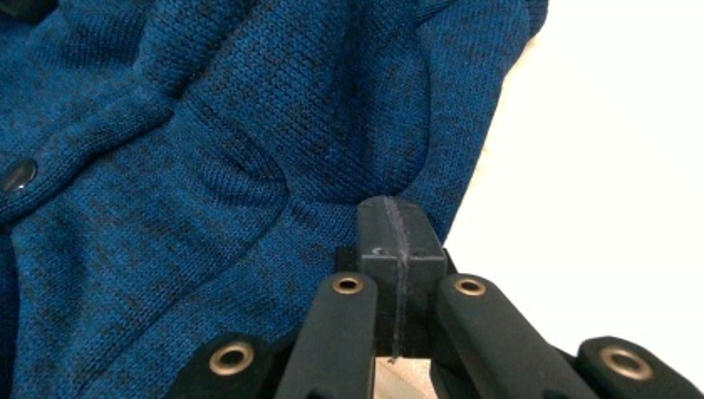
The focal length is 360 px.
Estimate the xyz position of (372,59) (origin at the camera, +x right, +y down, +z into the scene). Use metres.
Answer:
(0.009, -0.057, 0.149)

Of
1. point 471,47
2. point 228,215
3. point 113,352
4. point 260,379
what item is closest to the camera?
point 260,379

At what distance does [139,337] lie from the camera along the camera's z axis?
0.330 ft

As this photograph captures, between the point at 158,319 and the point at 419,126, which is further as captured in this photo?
the point at 419,126

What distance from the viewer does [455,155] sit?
14.0 cm

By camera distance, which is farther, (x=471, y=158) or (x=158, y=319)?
(x=471, y=158)

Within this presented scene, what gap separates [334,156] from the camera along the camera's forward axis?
0.431 ft

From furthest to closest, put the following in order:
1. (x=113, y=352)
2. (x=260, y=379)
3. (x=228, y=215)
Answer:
(x=228, y=215)
(x=113, y=352)
(x=260, y=379)

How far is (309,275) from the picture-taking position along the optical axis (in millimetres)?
120

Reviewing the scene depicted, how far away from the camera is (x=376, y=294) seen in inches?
2.80

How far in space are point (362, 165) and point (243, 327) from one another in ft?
0.24

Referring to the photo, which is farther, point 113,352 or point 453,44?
point 453,44

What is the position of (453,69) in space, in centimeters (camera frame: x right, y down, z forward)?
(4.4, -5.6, 15.6)

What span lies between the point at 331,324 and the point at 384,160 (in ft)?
0.29

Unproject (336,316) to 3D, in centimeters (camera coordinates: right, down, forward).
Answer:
(-0.3, 2.1, 6.5)

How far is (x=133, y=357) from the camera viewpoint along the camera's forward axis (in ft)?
0.31

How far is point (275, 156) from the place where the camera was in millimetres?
132

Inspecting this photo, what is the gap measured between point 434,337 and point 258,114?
0.282 ft

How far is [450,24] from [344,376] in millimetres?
159

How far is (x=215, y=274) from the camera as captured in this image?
0.394ft

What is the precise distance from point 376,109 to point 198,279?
9.3cm

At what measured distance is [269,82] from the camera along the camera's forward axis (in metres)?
0.11

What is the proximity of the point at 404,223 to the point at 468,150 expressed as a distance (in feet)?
0.20
